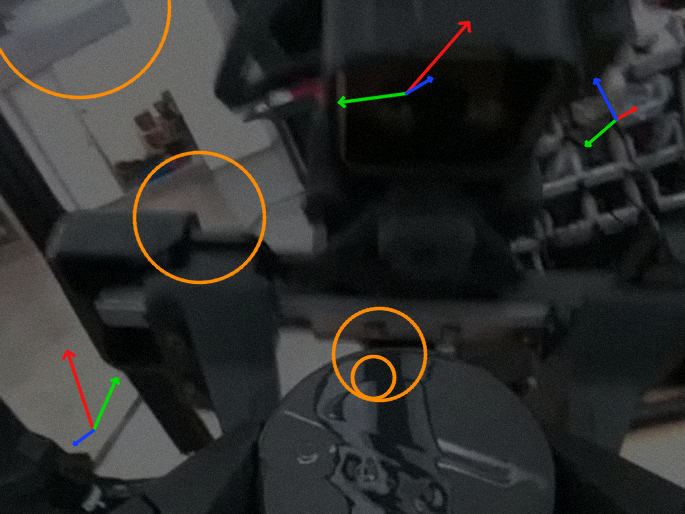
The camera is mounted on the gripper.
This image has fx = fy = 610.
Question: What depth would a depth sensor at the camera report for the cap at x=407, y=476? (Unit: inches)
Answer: 3.4

